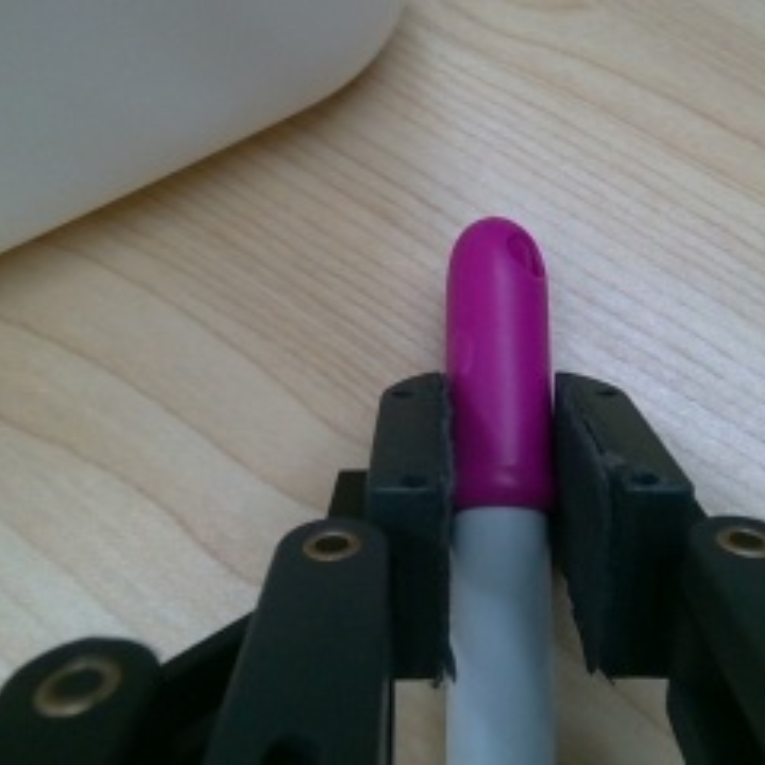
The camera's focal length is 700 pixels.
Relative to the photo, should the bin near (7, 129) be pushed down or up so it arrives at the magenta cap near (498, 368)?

down

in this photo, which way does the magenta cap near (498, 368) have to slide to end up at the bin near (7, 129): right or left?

left

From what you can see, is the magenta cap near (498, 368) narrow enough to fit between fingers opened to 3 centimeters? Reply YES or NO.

YES

